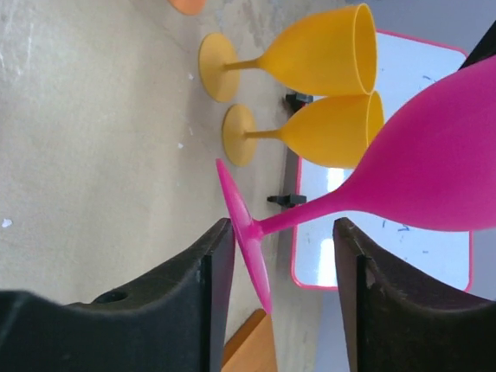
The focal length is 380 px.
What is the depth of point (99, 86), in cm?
28.2
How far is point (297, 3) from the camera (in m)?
0.594
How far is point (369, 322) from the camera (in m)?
0.086
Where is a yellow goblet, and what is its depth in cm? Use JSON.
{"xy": [320, 58], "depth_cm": 32.7}
